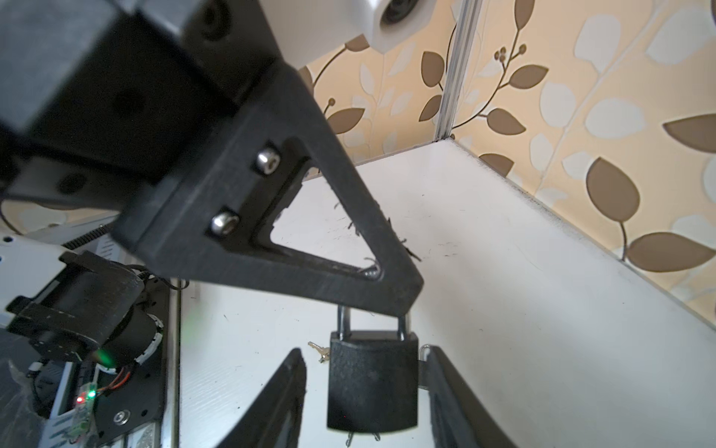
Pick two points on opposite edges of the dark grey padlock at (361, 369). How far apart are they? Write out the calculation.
Real size ≈ 3.0 cm
Edge pixels: (329, 368), (417, 371)
Size in the image = √((417 − 329)² + (371 − 368)²) = 88 px
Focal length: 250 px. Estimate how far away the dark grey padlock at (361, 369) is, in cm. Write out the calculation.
Distance = focal length × real size / size in the image = 250 × 3.0 / 88 = 8.5 cm
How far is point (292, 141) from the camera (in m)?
0.076
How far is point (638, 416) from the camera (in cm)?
30.1
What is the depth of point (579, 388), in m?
0.321
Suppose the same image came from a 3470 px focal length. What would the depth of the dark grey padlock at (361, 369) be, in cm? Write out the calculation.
Distance = focal length × real size / size in the image = 3470 × 3.0 / 88 = 118.3 cm
